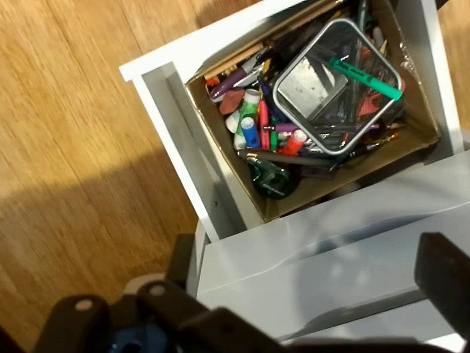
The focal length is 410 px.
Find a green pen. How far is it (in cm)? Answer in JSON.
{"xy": [339, 65], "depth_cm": 47.7}
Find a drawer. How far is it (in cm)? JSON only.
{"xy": [228, 208], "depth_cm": 59.8}
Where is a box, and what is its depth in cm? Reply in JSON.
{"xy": [419, 136], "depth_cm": 49.3}
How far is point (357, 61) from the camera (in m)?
0.478
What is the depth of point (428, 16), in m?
0.422
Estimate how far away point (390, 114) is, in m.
0.513
